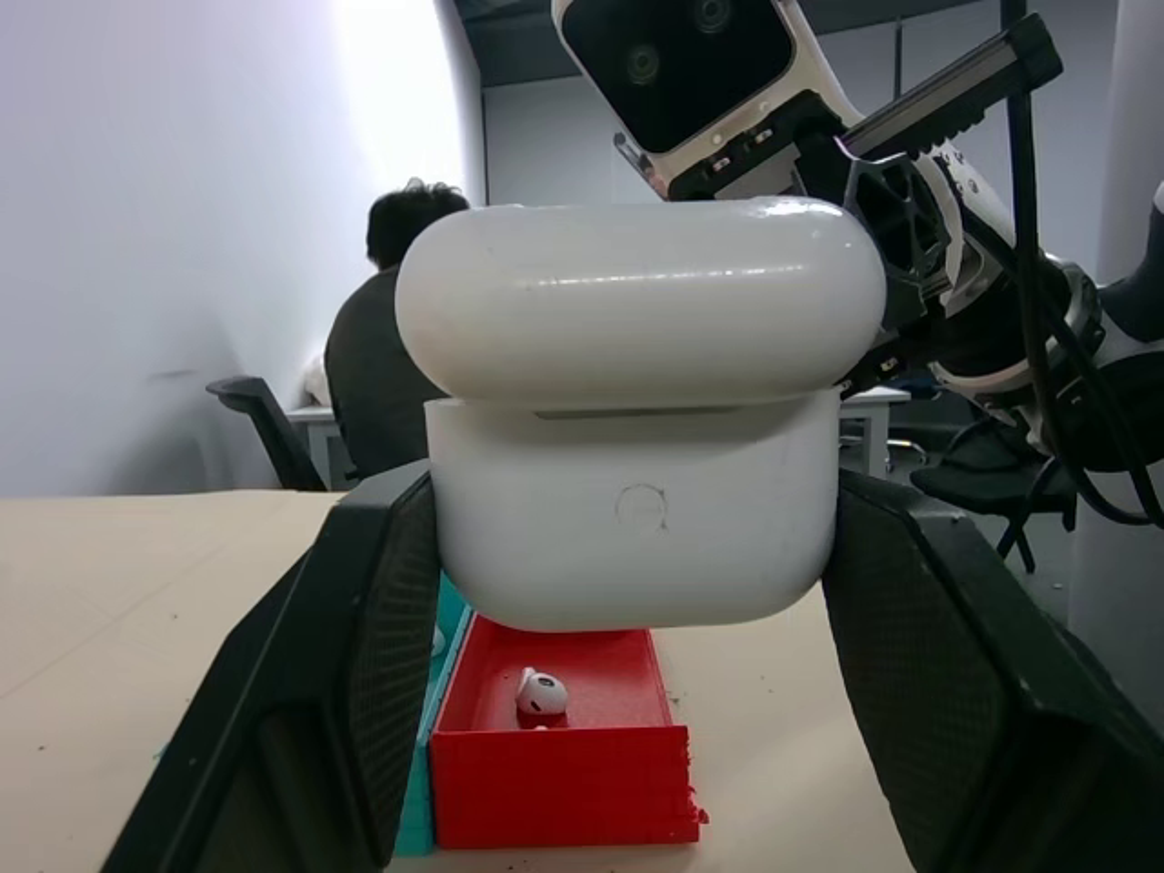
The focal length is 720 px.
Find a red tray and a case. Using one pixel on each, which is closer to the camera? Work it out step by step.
Red tray: pixel (566, 742), depth ≈ 21.4 cm
Case: pixel (637, 428), depth ≈ 8.5 cm
Depths: 8.5 < 21.4
Closer to the camera: case
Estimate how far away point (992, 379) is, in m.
0.268
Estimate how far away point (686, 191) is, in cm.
17.9
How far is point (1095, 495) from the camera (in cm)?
26.1
